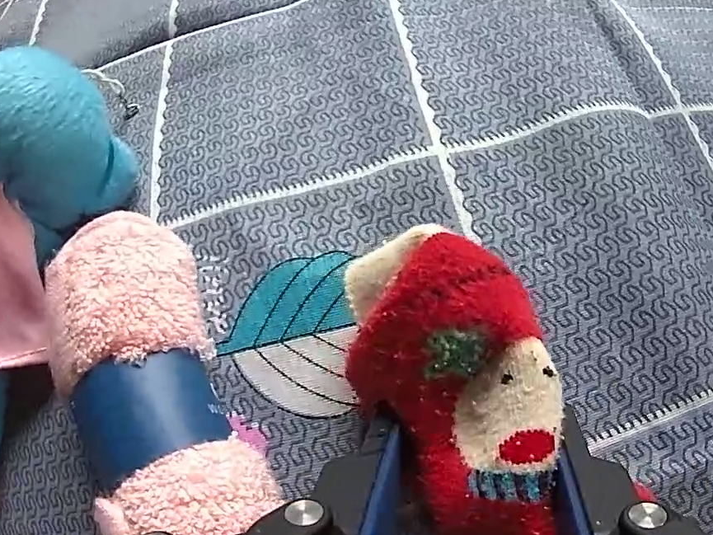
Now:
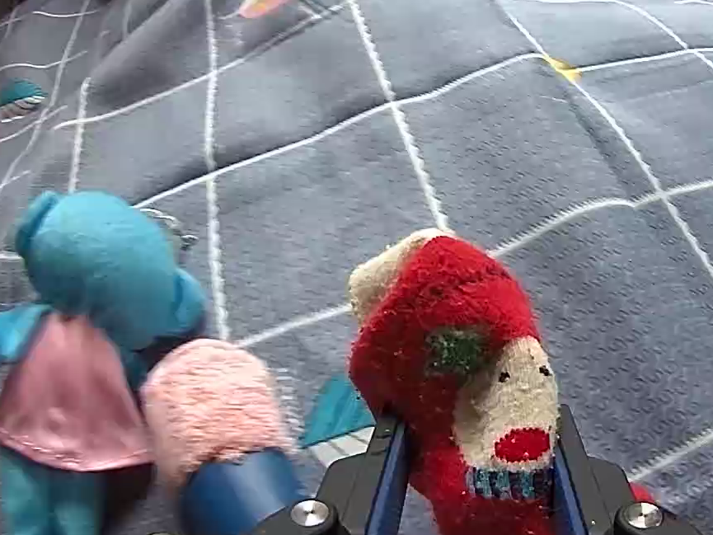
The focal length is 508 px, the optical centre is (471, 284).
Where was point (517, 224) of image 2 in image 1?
[512, 118]
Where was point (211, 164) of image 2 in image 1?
[172, 30]
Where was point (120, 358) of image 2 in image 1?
[33, 235]
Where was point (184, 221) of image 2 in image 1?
[132, 88]
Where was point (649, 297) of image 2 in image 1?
[660, 218]
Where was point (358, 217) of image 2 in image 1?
[327, 89]
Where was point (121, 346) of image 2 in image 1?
[37, 223]
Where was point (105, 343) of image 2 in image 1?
[18, 217]
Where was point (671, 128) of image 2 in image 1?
[697, 43]
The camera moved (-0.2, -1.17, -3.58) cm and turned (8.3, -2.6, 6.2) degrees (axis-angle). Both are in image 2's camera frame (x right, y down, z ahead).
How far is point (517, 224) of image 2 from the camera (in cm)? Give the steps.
Same point in image 1: (512, 118)
Lens distortion: too large to triangulate
Estimated depth ~ 22.0 cm
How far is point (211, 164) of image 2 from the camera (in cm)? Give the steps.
Same point in image 1: (172, 30)
Lens distortion: too large to triangulate
Estimated depth ~ 24.5 cm
